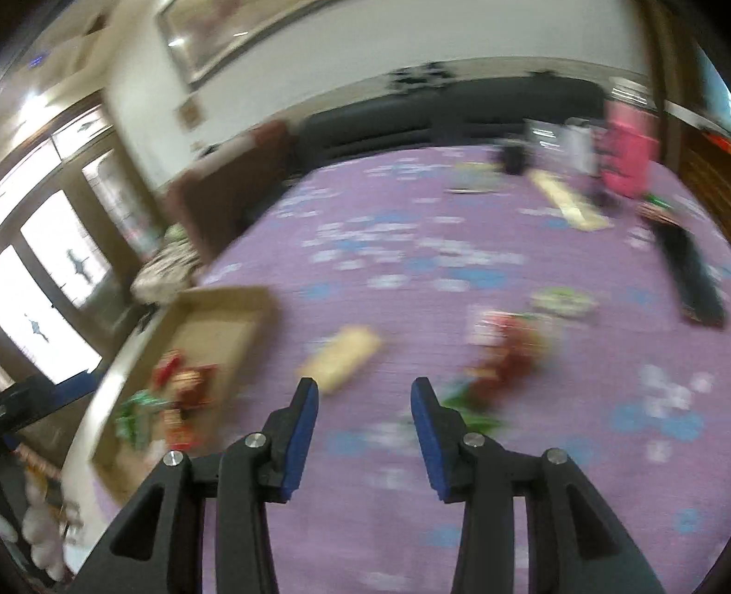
What's the range from the camera to the tan biscuit pack at (341, 359)?
A) 24.0 cm
B) 16.4 cm

A)

How far from the camera would you say point (475, 257) is?
A) 48.8 cm
B) 28.9 cm
C) 82.6 cm

B)

What is the Euclidean distance between the tan biscuit pack at (341, 359) and point (159, 248)?
A) 513.3 cm
B) 187.8 cm
C) 310.5 cm
D) 113.6 cm

C)

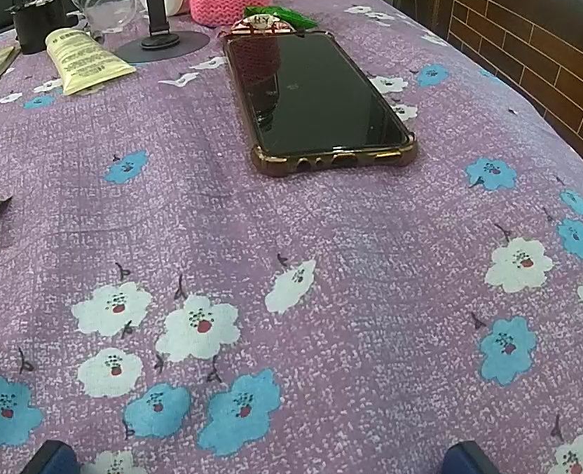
What's the range from the camera to point (570, 311)?
A) 22.0 cm
B) 13.6 cm

B)

How far from the camera would you say the black phone at (314, 104) is?
A) 7.8 cm
B) 22.1 cm
C) 4.7 cm
D) 13.2 cm

B)

What is the Euclidean distance between point (268, 378) and point (343, 127)?
A) 6.6 cm
B) 13.2 cm

B)

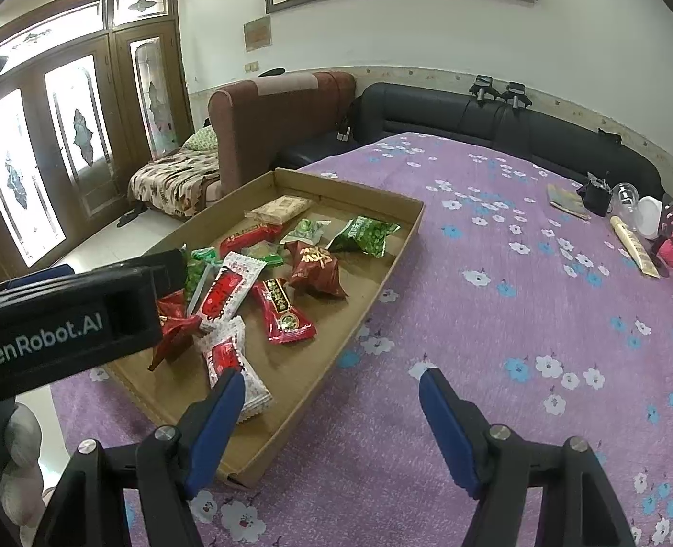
What's the range from the camera to point (178, 212)?
A) 26.2 cm
B) 91.6 cm
C) 171.5 cm
D) 49.0 cm

C)

How far from the camera would you say point (102, 369) is?
A) 5.9 cm
B) 10.2 cm
C) 30.4 cm
D) 17.6 cm

D)

What is the Euclidean distance between the worktop at (502, 305) and point (345, 276)?
A) 14.5 cm
B) 3.2 cm
C) 1.5 cm
D) 6.8 cm

A)

